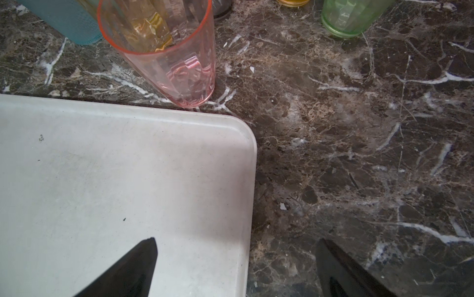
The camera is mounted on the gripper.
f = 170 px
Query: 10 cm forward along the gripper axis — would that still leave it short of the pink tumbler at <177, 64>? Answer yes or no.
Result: No
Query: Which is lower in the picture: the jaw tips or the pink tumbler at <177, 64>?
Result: The jaw tips are lower in the picture.
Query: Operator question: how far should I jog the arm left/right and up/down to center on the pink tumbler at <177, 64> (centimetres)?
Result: Adjust 4.4 cm to the left and 8.7 cm up.
